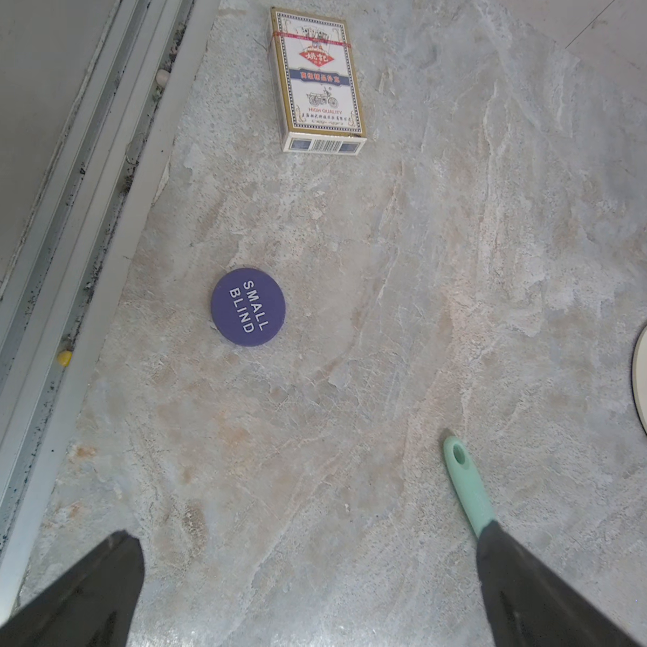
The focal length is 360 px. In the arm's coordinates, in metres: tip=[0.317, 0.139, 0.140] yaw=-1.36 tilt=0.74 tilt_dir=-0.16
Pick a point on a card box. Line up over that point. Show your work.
Card box: pixel (316, 78)
Going straight down, the gripper lands at: (242, 475)
Offset right in the picture ≈ 0.038 m
Offset up in the picture ≈ 0.250 m
Picture right, in the arm's axes = (cos(yaw), sin(yaw)) = (cos(-1.36), sin(-1.36)) = (0.209, -0.978)
Picture up, in the arm's axes = (-sin(yaw), cos(yaw)) = (0.978, 0.209)
Move = offset right × picture right + offset up × picture up = 0.038 × (0.209, -0.978) + 0.250 × (0.978, 0.209) = (0.252, 0.015) m
New position = tip + move = (0.317, 0.139) + (0.252, 0.015) = (0.569, 0.154) m
Length of the move = √(0.252² + 0.015²) = 0.252 m
Lined up before the move (within 0.02 m)? 0.252 ≥ 0.02, so no
